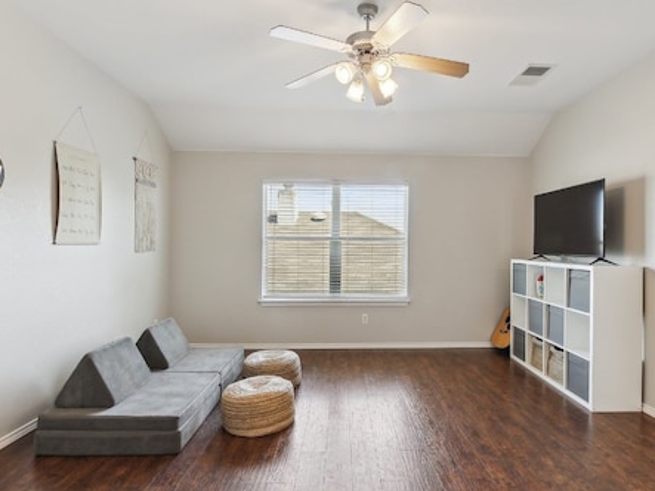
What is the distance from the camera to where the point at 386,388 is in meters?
4.00

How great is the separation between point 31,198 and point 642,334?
4.49m

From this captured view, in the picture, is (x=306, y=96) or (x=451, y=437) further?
(x=306, y=96)

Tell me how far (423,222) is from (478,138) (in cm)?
120

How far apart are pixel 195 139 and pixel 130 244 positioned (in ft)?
5.25

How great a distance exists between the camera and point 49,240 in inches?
129

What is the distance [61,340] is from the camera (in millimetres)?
3428

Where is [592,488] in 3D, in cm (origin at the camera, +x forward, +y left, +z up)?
(226, -139, -128)

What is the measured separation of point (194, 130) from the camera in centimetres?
525

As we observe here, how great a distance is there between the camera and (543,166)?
5.11 meters

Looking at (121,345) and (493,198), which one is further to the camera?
(493,198)

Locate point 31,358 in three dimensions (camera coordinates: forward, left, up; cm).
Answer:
(313, 193, -74)

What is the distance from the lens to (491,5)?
8.52 feet

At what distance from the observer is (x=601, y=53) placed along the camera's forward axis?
3208 millimetres

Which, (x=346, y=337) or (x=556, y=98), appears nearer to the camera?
(x=556, y=98)

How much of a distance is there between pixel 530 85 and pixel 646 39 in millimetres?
1058

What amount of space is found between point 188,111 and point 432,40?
2936mm

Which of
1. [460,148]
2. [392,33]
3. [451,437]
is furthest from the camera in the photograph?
[460,148]

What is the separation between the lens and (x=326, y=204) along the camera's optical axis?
221 inches

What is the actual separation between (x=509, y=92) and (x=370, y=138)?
1.67m

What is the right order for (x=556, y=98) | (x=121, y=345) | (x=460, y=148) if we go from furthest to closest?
(x=460, y=148) → (x=556, y=98) → (x=121, y=345)

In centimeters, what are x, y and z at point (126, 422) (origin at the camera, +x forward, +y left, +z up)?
(281, 119, -106)

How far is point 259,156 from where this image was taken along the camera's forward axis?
5.58m
